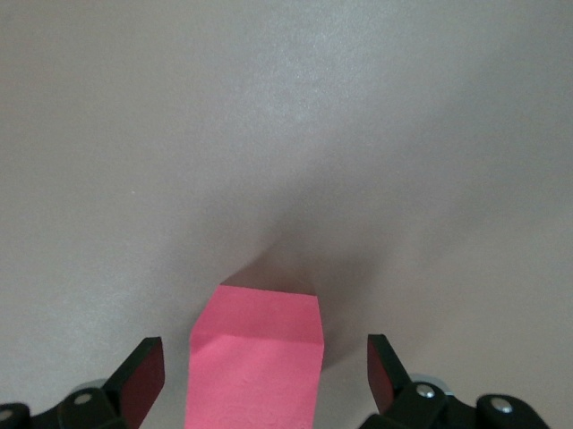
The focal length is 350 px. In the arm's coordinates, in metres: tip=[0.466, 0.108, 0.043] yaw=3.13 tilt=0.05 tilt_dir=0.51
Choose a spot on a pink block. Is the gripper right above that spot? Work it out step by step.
Pink block: at (257, 343)
Spot straight below the gripper: (265, 341)
Gap right in the image ≈ -0.003 m
Gap up in the image ≈ 0.004 m
Image right, in the arm's axes = (cos(yaw), sin(yaw)) = (cos(3.13), sin(3.13)) = (-1.000, 0.012)
Image up, in the arm's axes = (-sin(yaw), cos(yaw)) = (-0.012, -1.000)
Move = gap right × image right + gap up × image up = -0.003 × (-1.000, 0.012) + 0.004 × (-0.012, -1.000) = (0.003, -0.004) m
Goal = tip + move = (0.466, 0.108) + (0.003, -0.004) = (0.469, 0.104) m
Distance to move = √(0.003² + (-0.004)²) = 0.005 m
Lined up (within 0.02 m)? 0.005 < 0.02, so yes
